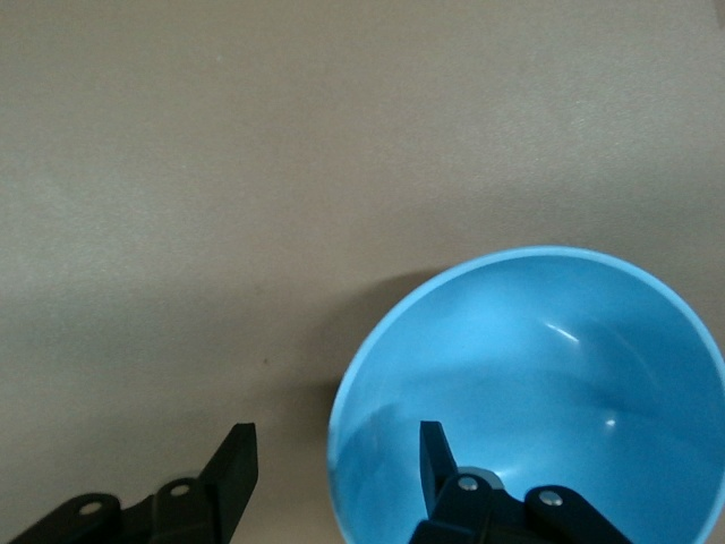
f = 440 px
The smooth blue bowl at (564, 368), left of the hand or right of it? right
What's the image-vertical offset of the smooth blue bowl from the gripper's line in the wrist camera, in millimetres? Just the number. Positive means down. -22
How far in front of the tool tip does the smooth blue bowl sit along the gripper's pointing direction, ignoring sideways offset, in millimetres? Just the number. 20
